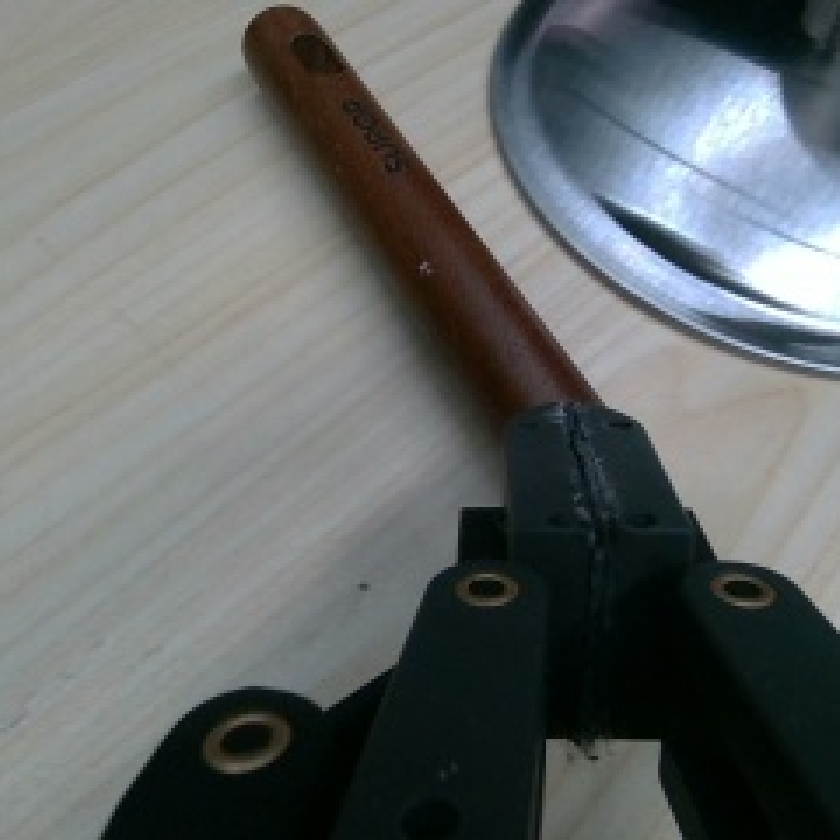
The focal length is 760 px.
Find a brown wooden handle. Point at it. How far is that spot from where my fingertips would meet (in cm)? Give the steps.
Where the fingertips would meet: at (565, 470), depth ≈ 11.4 cm
Brown wooden handle: at (453, 278), depth ≈ 11.5 cm
Forward = object depth − fingertip depth = 11.5 − 11.4 = 0.1 cm
Right of the fingertips ≈ -1.7 cm
Down from the fingertips ≈ -2.9 cm
Distance = √(forward² + right² + down²) = √(0.1² + (-1.7)² + (-2.9)²) = 3.4 cm
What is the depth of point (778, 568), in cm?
12.3
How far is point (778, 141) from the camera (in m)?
0.16
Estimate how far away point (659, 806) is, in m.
0.11
